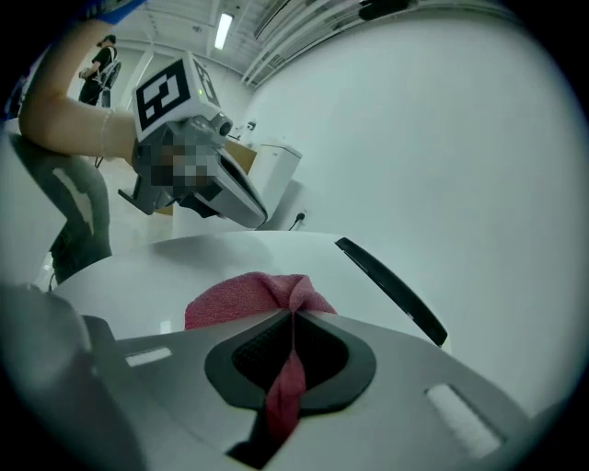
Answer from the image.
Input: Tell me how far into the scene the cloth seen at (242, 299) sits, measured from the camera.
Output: 0.109 m from the camera.
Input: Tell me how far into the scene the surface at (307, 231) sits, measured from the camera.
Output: 0.705 m from the camera.
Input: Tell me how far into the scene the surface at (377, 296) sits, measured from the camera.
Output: 0.193 m from the camera.
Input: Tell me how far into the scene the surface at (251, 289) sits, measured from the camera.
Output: 0.118 m from the camera.
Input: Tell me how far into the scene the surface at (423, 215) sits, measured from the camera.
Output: 0.347 m from the camera.
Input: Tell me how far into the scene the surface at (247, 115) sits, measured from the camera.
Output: 2.336 m from the camera.
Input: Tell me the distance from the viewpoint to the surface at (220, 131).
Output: Around 0.120 m.
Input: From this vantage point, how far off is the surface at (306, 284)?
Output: 0.125 m.
